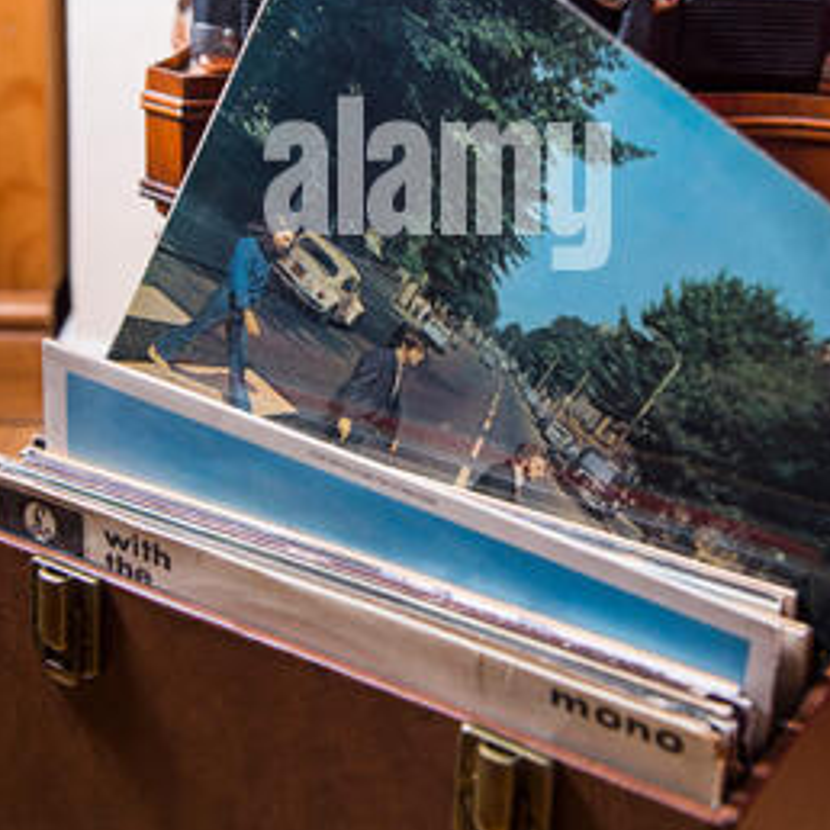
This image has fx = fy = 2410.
Q1. Can you tell how far the record player speaker grille at (x=751, y=36) is from the camera? In mm, please. Digits only.
A1. 1255

Q2. How far is point (x=226, y=612) from where the picture was taken? In mm, please. Digits only.
A2. 918

Q3. i need the depth for the brass latch at (x=503, y=805)
In mm, please. Digits only.
A3. 845

Q4. How long would a straight line from the brass latch at (x=503, y=805) to point (x=355, y=538) be? In mm, please. Digits only.
A4. 131

Q5. How far does point (x=355, y=538) lie from the point of view of this shot? In mm, please. Digits only.
A5. 930

Q6. please estimate depth for point (x=378, y=426)
In mm, please. Digits only.
A6. 966

Q7. Camera distance of point (x=230, y=638)? In mm, please. Digits only.
A7. 909

Q8. Quick check: how far is the record player speaker grille at (x=751, y=36) from point (x=230, y=638)? In mm, please. Digits only.
A8. 493

